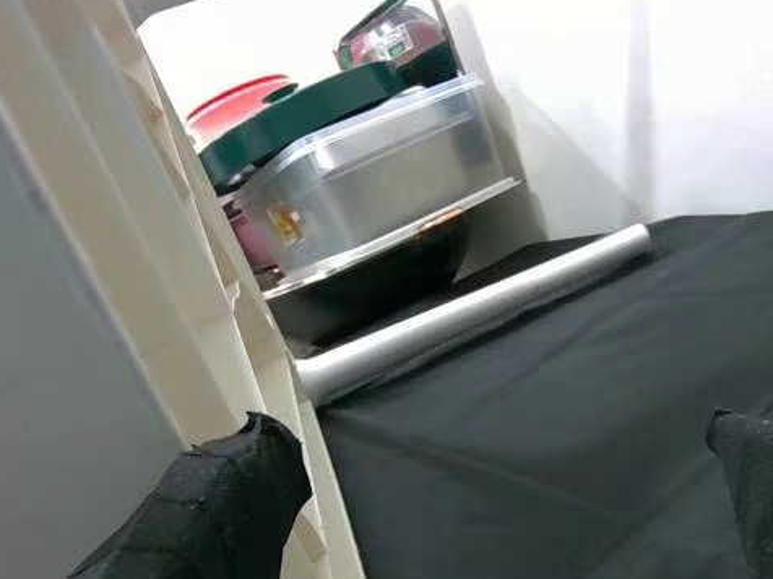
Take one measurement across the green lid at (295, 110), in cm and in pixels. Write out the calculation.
Physical size ≈ 5.2 cm
Edge pixels: (286, 92), (308, 134)
Apparent size = √((308 - 286)² + (134 - 92)²) = 47 px
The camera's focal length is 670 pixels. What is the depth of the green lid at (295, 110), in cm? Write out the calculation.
Distance = focal length × physical size / apparent size = 670 × 5.2 / 47 = 74.1 cm
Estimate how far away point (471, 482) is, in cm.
35.3
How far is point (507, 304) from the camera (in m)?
0.58
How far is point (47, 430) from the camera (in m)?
0.08
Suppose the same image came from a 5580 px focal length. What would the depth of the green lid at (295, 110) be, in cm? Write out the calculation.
Distance = focal length × physical size / apparent size = 5580 × 5.2 / 47 = 617.4 cm
